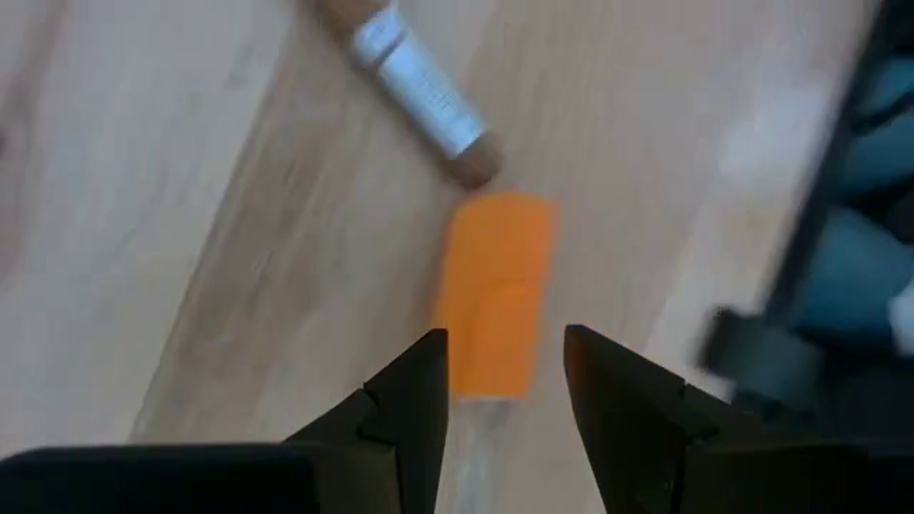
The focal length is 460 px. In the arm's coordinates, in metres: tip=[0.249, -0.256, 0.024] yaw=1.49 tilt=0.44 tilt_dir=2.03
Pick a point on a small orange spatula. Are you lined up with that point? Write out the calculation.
Small orange spatula: pixel (491, 291)
Where the gripper would land: (472, 324)
Offset right in the image ~ 0.006 m
Offset up in the image ~ 0.009 m
Image right, in the arm's axes = (cos(yaw), sin(yaw)) = (cos(1.49), sin(1.49)) = (0.081, 0.997)
Image up, in the arm's axes = (-sin(yaw), cos(yaw)) = (-0.997, 0.081)
Move = offset right * image right + offset up * image up = 0.006 * (0.081, 0.997) + 0.009 * (-0.997, 0.081) = (-0.008, 0.007) m
New position = tip + move = (0.249, -0.256) + (-0.008, 0.007) = (0.241, -0.249) m
Length of the move = sqrt((-0.008)**2 + 0.007**2) = 0.011 m
Lined up (within 0.02 m)? 0.011 < 0.02, so yes
